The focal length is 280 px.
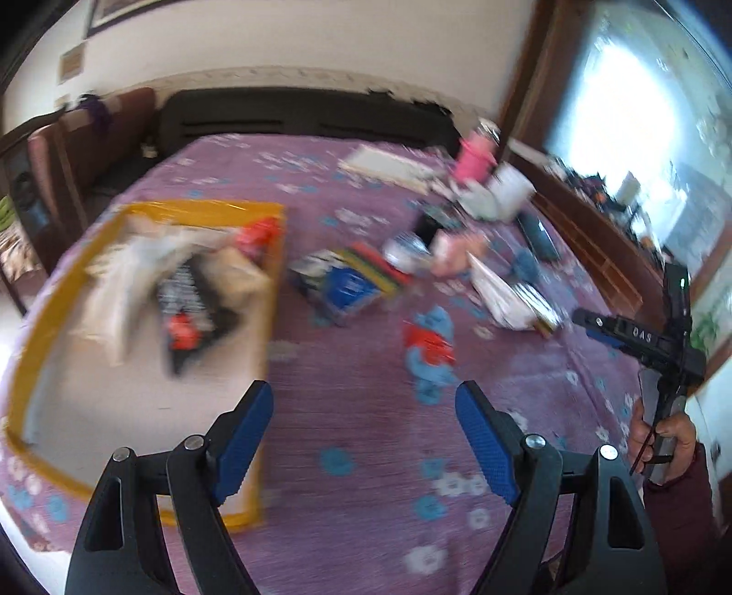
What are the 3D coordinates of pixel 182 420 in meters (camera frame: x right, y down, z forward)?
(-0.130, 0.080, 0.158)

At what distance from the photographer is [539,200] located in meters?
1.084

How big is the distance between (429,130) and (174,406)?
69.96 inches

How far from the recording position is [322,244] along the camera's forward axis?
0.337 metres

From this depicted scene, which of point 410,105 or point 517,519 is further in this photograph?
point 410,105

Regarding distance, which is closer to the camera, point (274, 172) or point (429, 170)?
point (274, 172)

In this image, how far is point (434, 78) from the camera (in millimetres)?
1322

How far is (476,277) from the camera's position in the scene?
0.318 meters

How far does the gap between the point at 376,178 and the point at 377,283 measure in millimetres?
345

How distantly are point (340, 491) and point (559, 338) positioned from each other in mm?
335

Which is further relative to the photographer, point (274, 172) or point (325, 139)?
point (325, 139)

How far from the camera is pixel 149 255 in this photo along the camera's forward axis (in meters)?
0.200

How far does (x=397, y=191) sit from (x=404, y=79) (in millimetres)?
1466

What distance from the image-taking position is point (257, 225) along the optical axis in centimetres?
27.2

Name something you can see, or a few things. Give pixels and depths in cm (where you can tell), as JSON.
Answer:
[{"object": "blue pack", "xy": [343, 285], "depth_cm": 25.8}, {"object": "purple flowered tabletop", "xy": [366, 503], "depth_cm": 15.5}, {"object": "black packet", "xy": [192, 306], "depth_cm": 18.9}, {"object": "yellow-rimmed tray", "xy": [270, 293]}]

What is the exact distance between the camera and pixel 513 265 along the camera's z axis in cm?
40.0

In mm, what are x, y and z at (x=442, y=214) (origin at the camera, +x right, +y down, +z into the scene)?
(104, -125, 354)

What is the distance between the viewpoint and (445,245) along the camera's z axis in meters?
0.308
